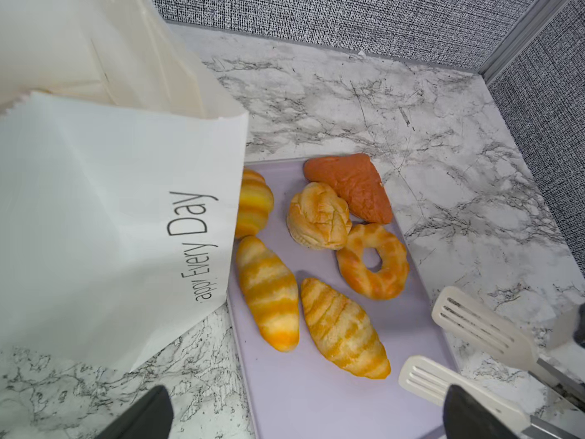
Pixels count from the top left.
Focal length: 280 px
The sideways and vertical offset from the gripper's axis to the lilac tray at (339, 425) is 4.0 centimetres right and 22.4 centimetres down.
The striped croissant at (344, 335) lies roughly 22.2 centimetres from the fingertips.
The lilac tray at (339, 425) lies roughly 26.3 centimetres from the fingertips.
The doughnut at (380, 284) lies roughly 28.7 centimetres from the fingertips.
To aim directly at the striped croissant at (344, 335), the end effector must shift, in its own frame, down.
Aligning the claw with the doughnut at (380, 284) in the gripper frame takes 10.2 centimetres right and 12.3 centimetres down.
